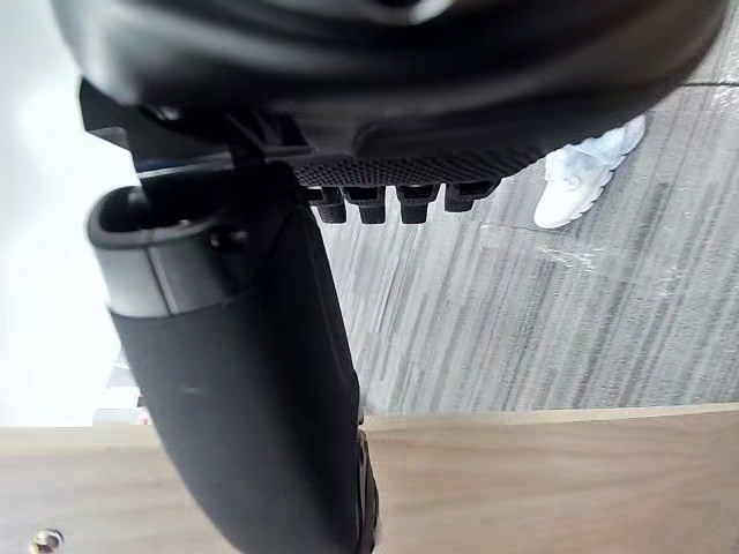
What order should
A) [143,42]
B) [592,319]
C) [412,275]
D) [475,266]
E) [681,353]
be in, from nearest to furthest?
[143,42], [681,353], [592,319], [475,266], [412,275]

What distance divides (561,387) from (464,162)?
2.332 feet

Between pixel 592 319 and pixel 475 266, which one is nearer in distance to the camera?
pixel 592 319

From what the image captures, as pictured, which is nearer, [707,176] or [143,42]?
[143,42]

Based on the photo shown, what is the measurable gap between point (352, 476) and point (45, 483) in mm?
134

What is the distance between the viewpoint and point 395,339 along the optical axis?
115.4cm

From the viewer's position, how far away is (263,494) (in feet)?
0.190

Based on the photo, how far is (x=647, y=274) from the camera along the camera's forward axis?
0.567 metres

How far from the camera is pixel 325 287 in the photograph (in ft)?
0.208

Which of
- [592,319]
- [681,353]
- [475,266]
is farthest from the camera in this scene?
[475,266]

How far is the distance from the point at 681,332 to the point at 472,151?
0.634m

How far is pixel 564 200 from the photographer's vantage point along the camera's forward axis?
2.249 ft

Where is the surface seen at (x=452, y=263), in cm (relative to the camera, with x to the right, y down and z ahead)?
(21.0, -4.7, 97.8)

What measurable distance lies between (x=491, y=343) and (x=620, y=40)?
82.6 centimetres

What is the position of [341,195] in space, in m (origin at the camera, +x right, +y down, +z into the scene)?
(-0.013, -0.030, 0.124)

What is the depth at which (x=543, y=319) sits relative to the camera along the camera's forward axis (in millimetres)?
715

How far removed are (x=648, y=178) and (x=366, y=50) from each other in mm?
727

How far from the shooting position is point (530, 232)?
0.776 m

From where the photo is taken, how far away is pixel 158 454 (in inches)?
5.41

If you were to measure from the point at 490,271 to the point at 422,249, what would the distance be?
0.982ft

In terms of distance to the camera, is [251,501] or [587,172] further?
[587,172]

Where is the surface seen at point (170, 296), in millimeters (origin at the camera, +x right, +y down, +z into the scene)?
(-26, 2, 44)

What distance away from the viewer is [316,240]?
6.3 centimetres
